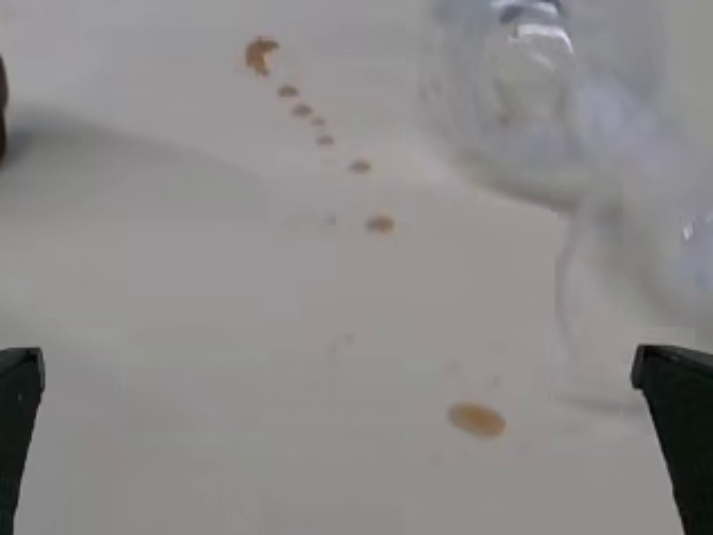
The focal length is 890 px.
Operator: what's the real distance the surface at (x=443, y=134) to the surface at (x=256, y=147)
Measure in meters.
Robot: 0.062 m
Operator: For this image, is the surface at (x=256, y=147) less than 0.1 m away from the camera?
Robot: no
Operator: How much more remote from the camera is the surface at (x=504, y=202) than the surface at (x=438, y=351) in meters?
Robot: 0.052 m
